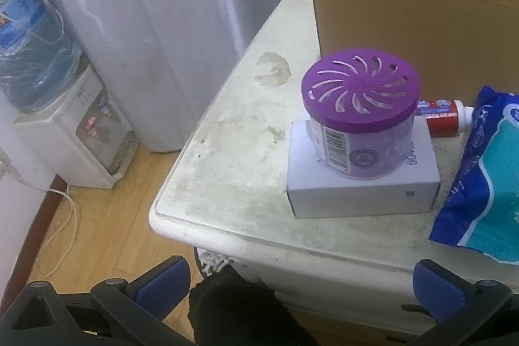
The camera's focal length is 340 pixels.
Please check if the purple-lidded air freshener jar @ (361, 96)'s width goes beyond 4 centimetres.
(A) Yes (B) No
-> A
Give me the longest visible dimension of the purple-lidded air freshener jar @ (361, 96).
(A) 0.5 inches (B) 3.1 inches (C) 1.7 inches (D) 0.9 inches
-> B
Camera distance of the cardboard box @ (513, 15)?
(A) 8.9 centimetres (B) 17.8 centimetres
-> B
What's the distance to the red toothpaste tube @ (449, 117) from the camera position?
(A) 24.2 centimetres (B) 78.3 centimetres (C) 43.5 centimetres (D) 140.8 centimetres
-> A
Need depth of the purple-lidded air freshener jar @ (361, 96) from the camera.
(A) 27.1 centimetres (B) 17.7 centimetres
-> B
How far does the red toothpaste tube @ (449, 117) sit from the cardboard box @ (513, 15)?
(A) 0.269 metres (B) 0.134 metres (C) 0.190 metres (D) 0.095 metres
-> D
